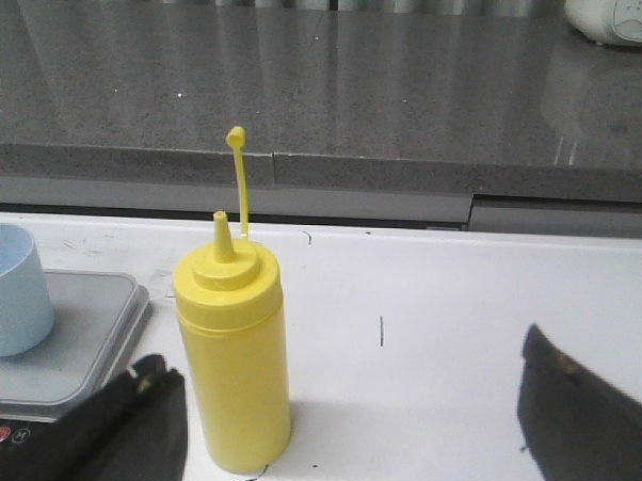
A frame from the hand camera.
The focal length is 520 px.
finger-to-cup gap = 361 millimetres
